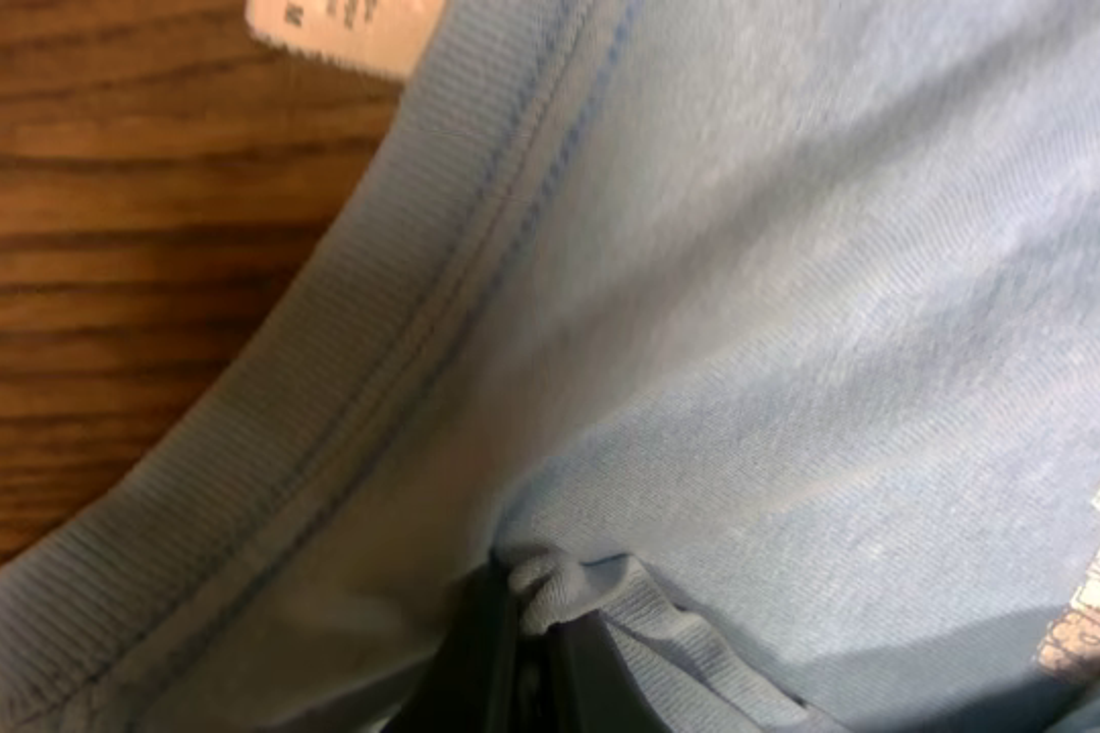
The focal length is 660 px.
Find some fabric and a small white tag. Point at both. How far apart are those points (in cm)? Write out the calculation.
Fabric: at (720, 343), depth ~ 9.4 cm
Small white tag: at (365, 33), depth ~ 8.5 cm
Difference across the image ~ 6.2 cm
Depth difference = 9.4 - 8.5 = 0.9 cm
Distance = sqrt(difference across the image**2 + depth difference**2) = sqrt(6.2**2 + 0.9**2) = 6.3 cm
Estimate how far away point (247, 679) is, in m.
0.096
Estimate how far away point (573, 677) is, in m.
0.063
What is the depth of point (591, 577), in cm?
9.9
